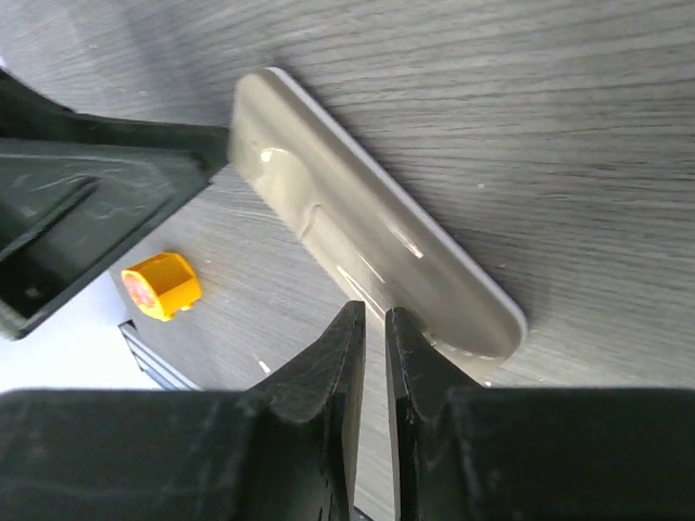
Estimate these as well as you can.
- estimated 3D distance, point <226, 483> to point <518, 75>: 11 centimeters
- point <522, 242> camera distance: 13 centimeters
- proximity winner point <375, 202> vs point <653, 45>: point <653, 45>
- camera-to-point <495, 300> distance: 14 centimeters
